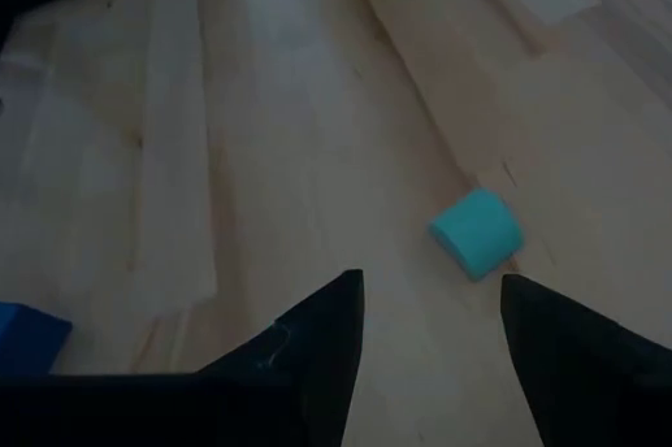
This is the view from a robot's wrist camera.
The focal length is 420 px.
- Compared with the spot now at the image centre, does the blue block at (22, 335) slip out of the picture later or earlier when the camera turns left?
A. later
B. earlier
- A.
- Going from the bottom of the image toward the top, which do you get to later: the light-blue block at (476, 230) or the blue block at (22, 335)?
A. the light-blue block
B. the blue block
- A.
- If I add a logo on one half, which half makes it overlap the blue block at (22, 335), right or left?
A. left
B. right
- A.
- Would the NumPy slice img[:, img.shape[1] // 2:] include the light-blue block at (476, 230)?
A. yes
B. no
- A.
